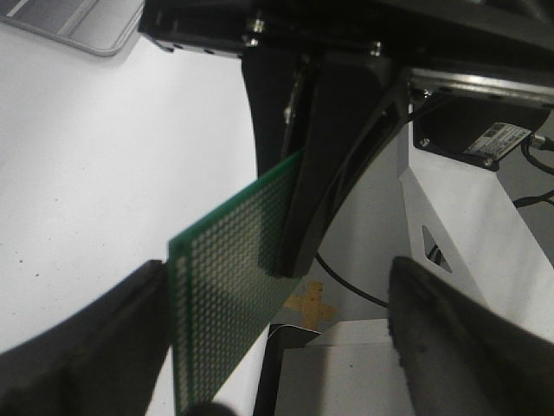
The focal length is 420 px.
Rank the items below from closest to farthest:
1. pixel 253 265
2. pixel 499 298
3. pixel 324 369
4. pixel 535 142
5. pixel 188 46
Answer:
1. pixel 253 265
2. pixel 188 46
3. pixel 499 298
4. pixel 535 142
5. pixel 324 369

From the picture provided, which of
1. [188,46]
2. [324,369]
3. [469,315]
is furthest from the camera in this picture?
[324,369]

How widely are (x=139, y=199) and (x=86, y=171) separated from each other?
45 millimetres

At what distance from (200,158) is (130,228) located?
8.3 cm

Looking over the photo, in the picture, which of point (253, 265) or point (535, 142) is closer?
point (253, 265)

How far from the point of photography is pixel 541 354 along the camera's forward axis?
72 millimetres

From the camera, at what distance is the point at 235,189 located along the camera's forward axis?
34.7 centimetres

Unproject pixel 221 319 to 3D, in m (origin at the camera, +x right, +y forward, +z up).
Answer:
(-0.016, 0.118, -0.036)

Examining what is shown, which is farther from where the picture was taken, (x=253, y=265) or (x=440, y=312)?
(x=253, y=265)

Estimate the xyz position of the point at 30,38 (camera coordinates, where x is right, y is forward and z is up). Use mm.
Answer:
(-213, 369, 129)

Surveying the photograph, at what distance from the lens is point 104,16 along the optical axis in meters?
0.404

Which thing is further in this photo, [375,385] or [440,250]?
[375,385]

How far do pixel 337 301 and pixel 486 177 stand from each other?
728 mm

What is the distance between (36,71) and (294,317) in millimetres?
846

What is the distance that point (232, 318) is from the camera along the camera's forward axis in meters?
0.124

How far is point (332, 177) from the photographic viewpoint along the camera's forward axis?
0.431 feet

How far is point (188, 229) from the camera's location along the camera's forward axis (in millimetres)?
96

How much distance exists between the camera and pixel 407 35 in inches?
5.01

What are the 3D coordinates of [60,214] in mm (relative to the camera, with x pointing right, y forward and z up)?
(-151, 296, -18)

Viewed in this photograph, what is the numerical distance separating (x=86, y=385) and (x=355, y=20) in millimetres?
115

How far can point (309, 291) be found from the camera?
1.098 metres

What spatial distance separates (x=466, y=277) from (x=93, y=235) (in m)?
0.347

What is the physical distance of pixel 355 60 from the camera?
12.3cm
